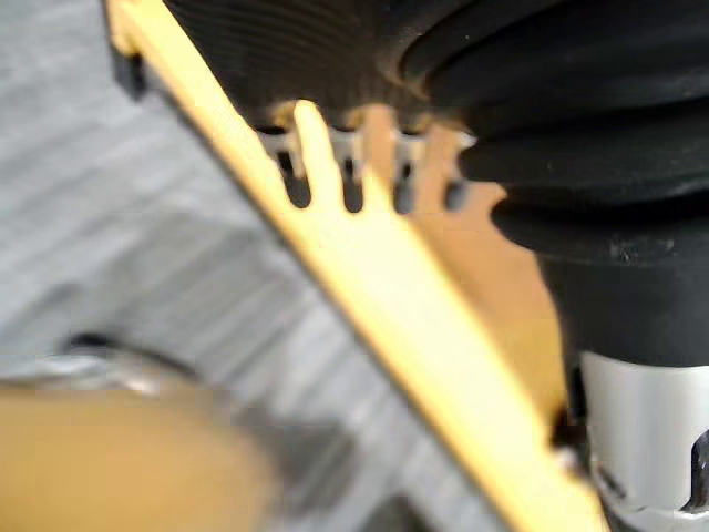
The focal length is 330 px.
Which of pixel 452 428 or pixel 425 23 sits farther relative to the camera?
pixel 452 428

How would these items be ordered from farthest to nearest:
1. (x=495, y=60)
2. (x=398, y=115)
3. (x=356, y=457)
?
(x=356, y=457)
(x=398, y=115)
(x=495, y=60)

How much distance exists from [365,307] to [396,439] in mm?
358

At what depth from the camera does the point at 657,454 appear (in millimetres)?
110

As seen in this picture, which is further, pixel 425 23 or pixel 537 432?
pixel 537 432

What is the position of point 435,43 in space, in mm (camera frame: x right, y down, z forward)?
(14, -44, 64)

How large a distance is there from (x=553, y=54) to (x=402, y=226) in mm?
442

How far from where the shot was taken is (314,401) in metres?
0.595

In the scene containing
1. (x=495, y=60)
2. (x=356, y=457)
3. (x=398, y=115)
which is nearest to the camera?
(x=495, y=60)

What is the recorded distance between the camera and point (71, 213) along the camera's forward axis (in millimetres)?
467

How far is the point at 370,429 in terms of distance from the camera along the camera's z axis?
0.645 metres

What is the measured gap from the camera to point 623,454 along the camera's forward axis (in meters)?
0.117

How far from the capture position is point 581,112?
6.3 cm

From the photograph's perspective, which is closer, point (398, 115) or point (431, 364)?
point (398, 115)

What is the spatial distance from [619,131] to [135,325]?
57.4 cm

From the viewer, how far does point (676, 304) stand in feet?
0.268

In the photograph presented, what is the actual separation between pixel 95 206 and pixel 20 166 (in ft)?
0.320

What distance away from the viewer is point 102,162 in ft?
1.613

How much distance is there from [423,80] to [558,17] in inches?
0.92

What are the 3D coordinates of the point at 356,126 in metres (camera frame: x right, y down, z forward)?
(-0.003, -0.048, 0.110)

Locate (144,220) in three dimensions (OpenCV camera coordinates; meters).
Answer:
(-0.331, -0.083, 0.507)

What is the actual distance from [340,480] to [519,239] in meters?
0.643

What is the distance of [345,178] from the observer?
5.55 inches
